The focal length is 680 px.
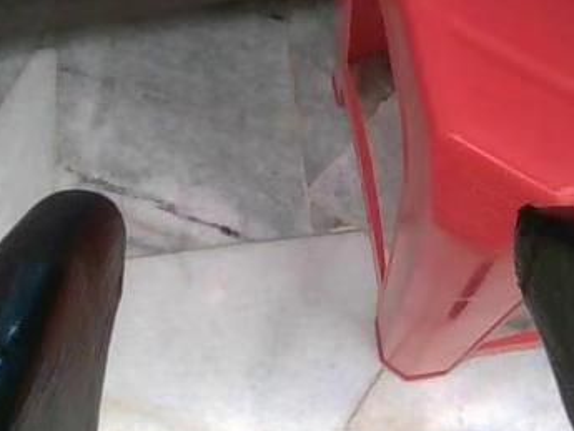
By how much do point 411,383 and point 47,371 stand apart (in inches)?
24.49

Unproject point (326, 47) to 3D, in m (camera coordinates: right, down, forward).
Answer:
(0.045, -0.194, 0.764)

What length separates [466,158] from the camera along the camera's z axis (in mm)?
240

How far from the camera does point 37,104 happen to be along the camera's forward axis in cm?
80.7

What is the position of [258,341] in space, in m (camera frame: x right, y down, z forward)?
(-0.029, 0.126, 0.689)

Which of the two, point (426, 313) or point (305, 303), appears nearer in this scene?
point (426, 313)

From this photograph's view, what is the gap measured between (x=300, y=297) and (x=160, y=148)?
0.234 metres

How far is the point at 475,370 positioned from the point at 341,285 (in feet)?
0.482

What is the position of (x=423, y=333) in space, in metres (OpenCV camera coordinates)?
(0.092, 0.080, 0.471)

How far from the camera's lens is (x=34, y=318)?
0.218ft

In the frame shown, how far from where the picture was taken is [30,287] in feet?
0.229

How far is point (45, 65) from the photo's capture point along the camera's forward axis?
0.819 metres

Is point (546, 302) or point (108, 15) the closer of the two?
point (546, 302)

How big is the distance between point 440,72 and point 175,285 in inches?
20.47

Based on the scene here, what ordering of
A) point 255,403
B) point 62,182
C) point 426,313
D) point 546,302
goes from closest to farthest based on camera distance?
point 546,302 → point 426,313 → point 255,403 → point 62,182

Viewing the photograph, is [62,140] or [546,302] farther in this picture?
[62,140]

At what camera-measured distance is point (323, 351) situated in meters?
0.676

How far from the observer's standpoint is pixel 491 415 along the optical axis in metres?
0.639

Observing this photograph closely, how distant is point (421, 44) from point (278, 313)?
0.472m

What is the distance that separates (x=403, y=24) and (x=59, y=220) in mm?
210

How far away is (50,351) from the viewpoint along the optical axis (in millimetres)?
67

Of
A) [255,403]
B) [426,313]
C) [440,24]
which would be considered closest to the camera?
[440,24]

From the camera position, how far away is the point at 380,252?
0.558m
